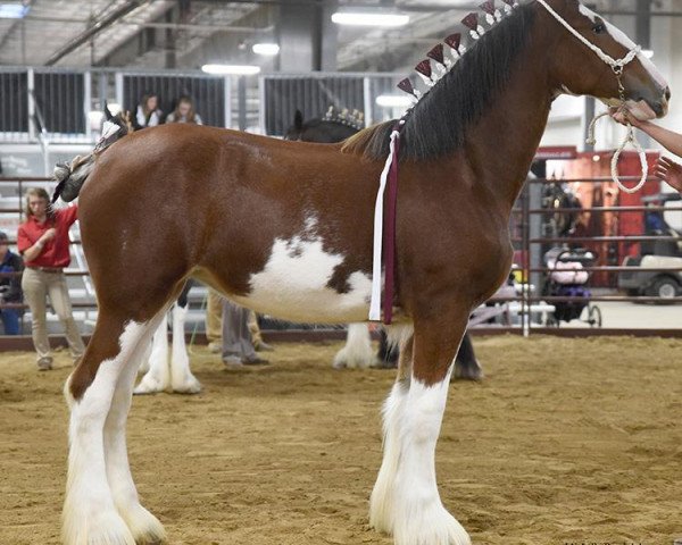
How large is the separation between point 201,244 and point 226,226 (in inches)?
4.8

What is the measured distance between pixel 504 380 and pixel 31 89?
8877mm

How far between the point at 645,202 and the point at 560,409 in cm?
1170

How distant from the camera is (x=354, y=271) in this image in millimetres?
3662

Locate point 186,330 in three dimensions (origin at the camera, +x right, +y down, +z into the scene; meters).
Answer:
(-1.95, 0.74, 11.96)

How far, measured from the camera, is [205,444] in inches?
221

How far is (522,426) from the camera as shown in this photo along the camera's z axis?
616cm

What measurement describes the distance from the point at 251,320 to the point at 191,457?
504 cm

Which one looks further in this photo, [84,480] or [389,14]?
[389,14]

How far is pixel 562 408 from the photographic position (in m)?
6.87

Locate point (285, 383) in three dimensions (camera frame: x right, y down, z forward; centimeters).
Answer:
(-47, 95, 809)

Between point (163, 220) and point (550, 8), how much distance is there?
1.78 meters

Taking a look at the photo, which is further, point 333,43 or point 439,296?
point 333,43

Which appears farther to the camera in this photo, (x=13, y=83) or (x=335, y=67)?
(x=335, y=67)

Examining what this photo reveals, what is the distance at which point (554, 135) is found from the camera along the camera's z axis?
1045 inches

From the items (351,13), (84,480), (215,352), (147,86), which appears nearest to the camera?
(84,480)

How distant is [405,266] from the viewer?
367 cm

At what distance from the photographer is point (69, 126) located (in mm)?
14320

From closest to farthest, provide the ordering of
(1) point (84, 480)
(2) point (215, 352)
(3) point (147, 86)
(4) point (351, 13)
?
(1) point (84, 480) < (2) point (215, 352) < (3) point (147, 86) < (4) point (351, 13)

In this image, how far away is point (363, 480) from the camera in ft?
15.4

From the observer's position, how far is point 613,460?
16.9 ft

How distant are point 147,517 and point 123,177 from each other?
133 centimetres

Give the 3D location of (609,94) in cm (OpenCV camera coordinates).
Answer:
(110, -73, 388)
